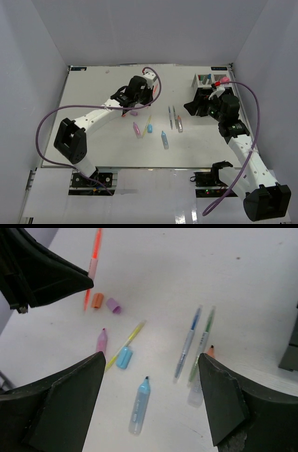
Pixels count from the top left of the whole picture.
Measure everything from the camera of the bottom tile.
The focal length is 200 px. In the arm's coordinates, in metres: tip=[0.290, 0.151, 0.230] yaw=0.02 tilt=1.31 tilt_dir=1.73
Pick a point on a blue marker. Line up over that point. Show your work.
Blue marker: pixel (138, 407)
Going straight down, the gripper lands at: (212, 389)
Gap right in the image ~ -0.137 m
Gap up in the image ~ -0.028 m
Image right, in the arm's axes = (cos(yaw), sin(yaw)) = (cos(0.02), sin(0.02)) = (1.000, 0.020)
Image up, in the arm's axes = (-sin(yaw), cos(yaw)) = (-0.020, 1.000)
Move = gap right * image right + gap up * image up = -0.137 * (1.000, 0.020) + (-0.028) * (-0.020, 1.000) = (-0.136, -0.031) m
Target = tip + move = (0.290, 0.151) + (-0.136, -0.031) = (0.154, 0.120) m
Distance to move = sqrt((-0.136)**2 + (-0.031)**2) = 0.139 m
Lined up already (within 0.02 m)? 0.139 >= 0.02, so no
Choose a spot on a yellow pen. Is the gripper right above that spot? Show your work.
Yellow pen: pixel (131, 337)
Going straight down, the gripper lands at: (212, 389)
Gap right in the image ~ -0.164 m
Gap up in the image ~ 0.115 m
Image right, in the arm's axes = (cos(yaw), sin(yaw)) = (cos(0.02), sin(0.02)) = (1.000, 0.020)
Image up, in the arm's axes = (-sin(yaw), cos(yaw)) = (-0.020, 1.000)
Move = gap right * image right + gap up * image up = -0.164 * (1.000, 0.020) + 0.115 * (-0.020, 1.000) = (-0.166, 0.112) m
Target = tip + move = (0.290, 0.151) + (-0.166, 0.112) = (0.124, 0.263) m
Distance to move = sqrt((-0.166)**2 + 0.112**2) = 0.200 m
Lined up (within 0.02 m)? 0.200 >= 0.02, so no
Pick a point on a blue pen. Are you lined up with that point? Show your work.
Blue pen: pixel (187, 343)
Going straight down, the gripper lands at: (212, 389)
Gap right in the image ~ -0.036 m
Gap up in the image ~ 0.084 m
Image right, in the arm's axes = (cos(yaw), sin(yaw)) = (cos(0.02), sin(0.02)) = (1.000, 0.020)
Image up, in the arm's axes = (-sin(yaw), cos(yaw)) = (-0.020, 1.000)
Move = gap right * image right + gap up * image up = -0.036 * (1.000, 0.020) + 0.084 * (-0.020, 1.000) = (-0.038, 0.083) m
Target = tip + move = (0.290, 0.151) + (-0.038, 0.083) = (0.252, 0.234) m
Distance to move = sqrt((-0.038)**2 + 0.083**2) = 0.091 m
Lined up (within 0.02 m)? 0.091 >= 0.02, so no
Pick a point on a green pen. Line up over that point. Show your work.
Green pen: pixel (201, 342)
Going straight down, the gripper lands at: (212, 389)
Gap right in the image ~ -0.009 m
Gap up in the image ~ 0.081 m
Image right, in the arm's axes = (cos(yaw), sin(yaw)) = (cos(0.02), sin(0.02)) = (1.000, 0.020)
Image up, in the arm's axes = (-sin(yaw), cos(yaw)) = (-0.020, 1.000)
Move = gap right * image right + gap up * image up = -0.009 * (1.000, 0.020) + 0.081 * (-0.020, 1.000) = (-0.011, 0.081) m
Target = tip + move = (0.290, 0.151) + (-0.011, 0.081) = (0.279, 0.232) m
Distance to move = sqrt((-0.011)**2 + 0.081**2) = 0.082 m
Lined up already (within 0.02 m)? 0.082 >= 0.02, so no
